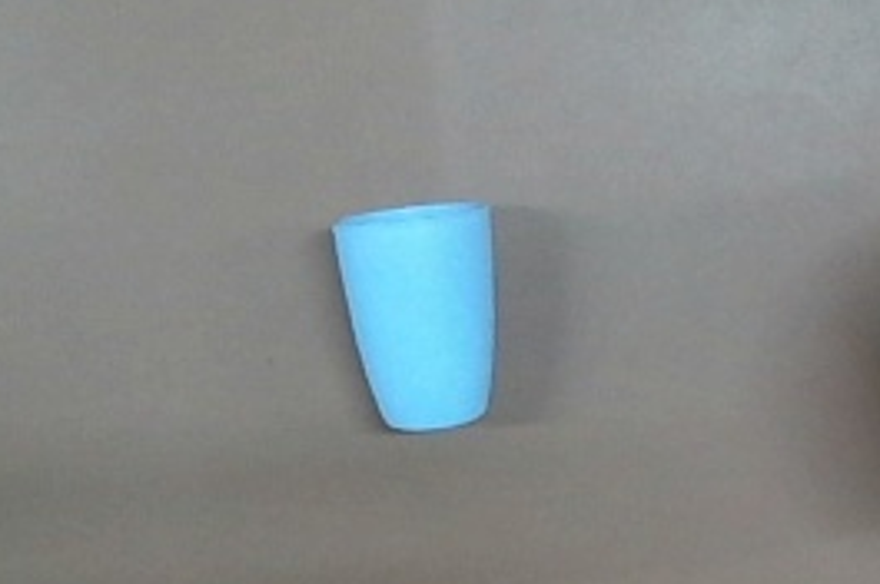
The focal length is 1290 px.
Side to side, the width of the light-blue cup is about 69 mm.
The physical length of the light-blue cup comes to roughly 113 mm.
